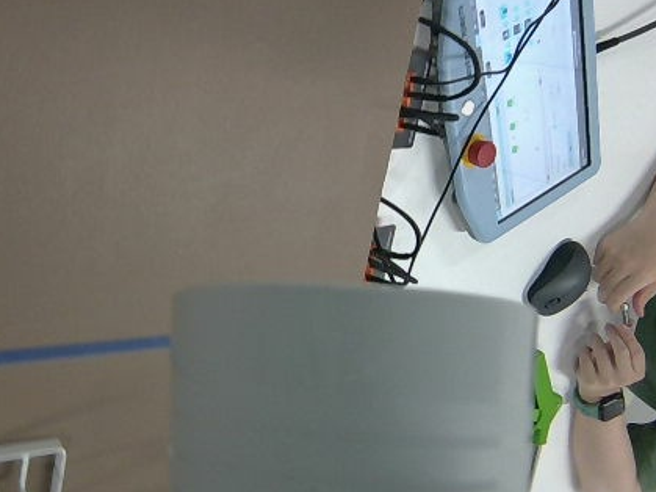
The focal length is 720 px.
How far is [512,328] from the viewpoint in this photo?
0.118 m

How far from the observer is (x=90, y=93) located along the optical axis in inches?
16.96

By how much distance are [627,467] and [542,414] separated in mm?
224

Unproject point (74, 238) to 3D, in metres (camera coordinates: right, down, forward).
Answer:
(-0.164, -0.004, 0.457)

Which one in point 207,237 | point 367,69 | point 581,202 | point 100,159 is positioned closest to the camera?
point 100,159

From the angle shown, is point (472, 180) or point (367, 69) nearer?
point (367, 69)

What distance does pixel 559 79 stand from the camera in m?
0.819

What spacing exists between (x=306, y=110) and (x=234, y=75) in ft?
0.224

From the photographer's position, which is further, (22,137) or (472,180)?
(472,180)

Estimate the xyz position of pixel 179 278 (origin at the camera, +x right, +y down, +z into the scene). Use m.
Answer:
(-0.107, 0.023, 0.515)

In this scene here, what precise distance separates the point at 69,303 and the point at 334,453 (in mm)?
403

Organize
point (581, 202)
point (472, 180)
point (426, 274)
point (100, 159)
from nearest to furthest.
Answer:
point (100, 159) → point (472, 180) → point (426, 274) → point (581, 202)

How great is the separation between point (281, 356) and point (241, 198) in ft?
1.393

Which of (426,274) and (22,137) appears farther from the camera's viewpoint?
(426,274)

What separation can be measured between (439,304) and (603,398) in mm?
1084

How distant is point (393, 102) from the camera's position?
0.583 meters

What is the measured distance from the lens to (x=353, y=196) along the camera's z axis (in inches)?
23.23

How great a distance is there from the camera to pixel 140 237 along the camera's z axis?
0.486m

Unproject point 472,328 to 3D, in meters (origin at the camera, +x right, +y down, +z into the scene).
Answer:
(0.021, 0.012, 0.111)

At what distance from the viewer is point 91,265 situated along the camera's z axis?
0.471 metres

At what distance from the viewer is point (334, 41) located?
1.732 feet

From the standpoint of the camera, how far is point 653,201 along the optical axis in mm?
1037

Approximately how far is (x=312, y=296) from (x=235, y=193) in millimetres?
422
